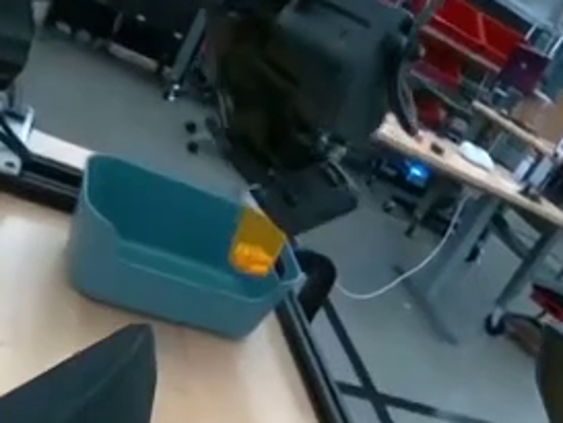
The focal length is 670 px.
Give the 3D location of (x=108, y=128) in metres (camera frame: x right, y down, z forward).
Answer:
(-0.839, -0.398, 3.249)

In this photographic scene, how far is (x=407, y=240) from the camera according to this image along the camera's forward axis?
4222 millimetres

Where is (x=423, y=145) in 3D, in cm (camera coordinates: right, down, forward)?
(60.4, -27.9, 284.6)

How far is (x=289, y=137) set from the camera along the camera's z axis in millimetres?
451

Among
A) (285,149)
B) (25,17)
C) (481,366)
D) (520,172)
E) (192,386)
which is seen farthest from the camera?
(520,172)

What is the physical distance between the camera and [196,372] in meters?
0.53

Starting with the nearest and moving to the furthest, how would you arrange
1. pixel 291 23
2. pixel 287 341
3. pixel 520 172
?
pixel 291 23
pixel 287 341
pixel 520 172

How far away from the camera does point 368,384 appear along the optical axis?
242.6 cm

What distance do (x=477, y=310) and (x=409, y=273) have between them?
44.5cm

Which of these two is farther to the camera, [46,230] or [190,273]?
[190,273]

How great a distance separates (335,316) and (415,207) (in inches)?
70.68

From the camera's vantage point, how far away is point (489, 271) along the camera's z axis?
4226 mm

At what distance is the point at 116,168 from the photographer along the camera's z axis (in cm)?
63.3

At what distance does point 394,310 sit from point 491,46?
2.02 meters

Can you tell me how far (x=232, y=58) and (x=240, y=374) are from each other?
274 mm

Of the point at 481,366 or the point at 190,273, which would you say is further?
the point at 481,366

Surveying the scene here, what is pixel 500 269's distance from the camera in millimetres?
4265

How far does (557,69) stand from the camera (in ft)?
16.50

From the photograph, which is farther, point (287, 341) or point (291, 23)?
point (287, 341)

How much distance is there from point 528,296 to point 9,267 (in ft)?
12.02

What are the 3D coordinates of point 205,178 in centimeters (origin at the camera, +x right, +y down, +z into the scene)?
(-37.7, -16.1, 331.8)

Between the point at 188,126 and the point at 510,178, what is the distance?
180.8cm

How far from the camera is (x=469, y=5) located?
440.0 centimetres
